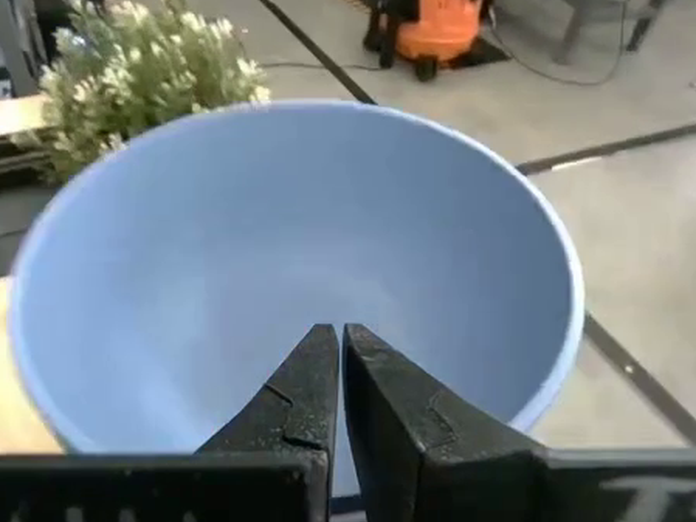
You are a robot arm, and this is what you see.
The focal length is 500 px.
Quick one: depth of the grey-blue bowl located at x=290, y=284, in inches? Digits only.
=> 7.9
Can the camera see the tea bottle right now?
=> no
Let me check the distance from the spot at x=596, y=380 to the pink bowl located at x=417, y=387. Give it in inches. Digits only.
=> not visible
